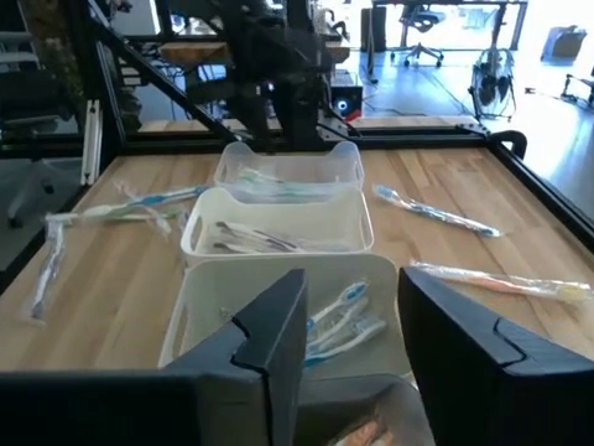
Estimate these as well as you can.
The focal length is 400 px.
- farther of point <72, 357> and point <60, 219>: point <60, 219>
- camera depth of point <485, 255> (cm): 50
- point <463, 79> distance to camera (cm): 397
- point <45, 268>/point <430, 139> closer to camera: point <45, 268>
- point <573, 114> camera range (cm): 334
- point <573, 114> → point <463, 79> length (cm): 108
